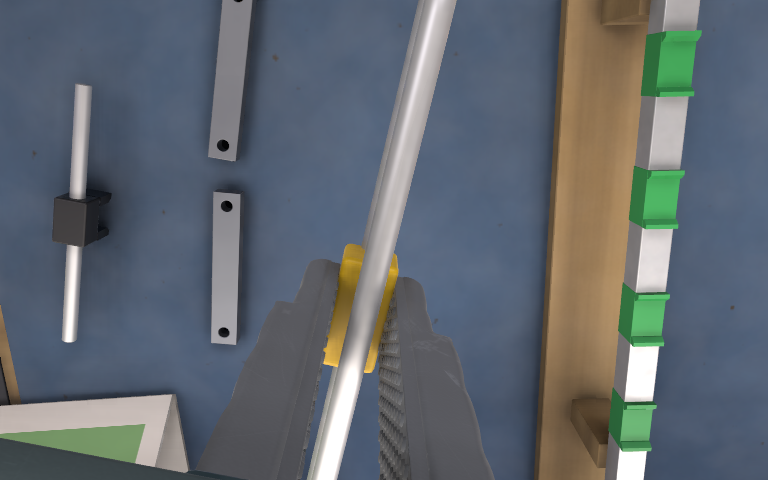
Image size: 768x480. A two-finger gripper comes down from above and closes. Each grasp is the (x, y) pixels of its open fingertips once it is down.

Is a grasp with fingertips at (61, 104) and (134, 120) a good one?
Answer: No

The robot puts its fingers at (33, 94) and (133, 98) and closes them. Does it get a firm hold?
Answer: No

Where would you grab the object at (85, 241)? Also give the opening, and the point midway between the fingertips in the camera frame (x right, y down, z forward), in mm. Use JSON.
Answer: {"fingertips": [[35, 207], [140, 242]], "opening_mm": 63, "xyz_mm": [-174, -9, 337]}

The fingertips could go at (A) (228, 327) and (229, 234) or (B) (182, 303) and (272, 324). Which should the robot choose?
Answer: B

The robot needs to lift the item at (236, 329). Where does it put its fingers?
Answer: [[197, 264], [261, 269]]

